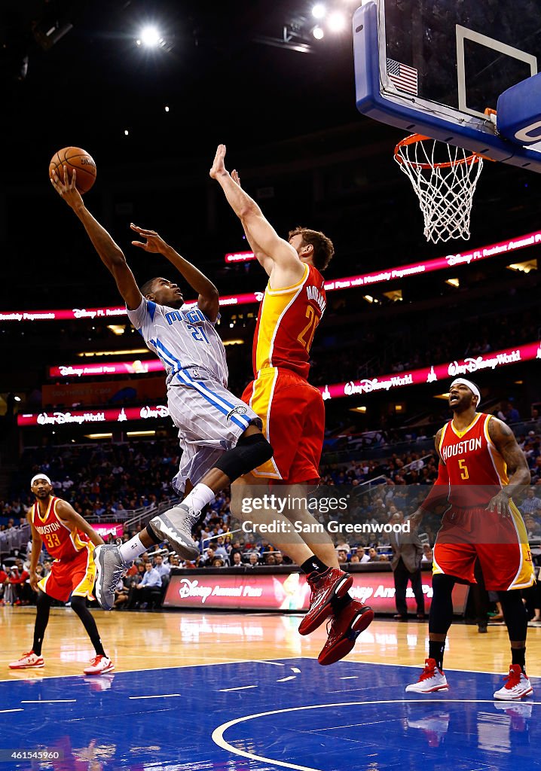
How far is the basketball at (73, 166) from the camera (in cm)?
467.2
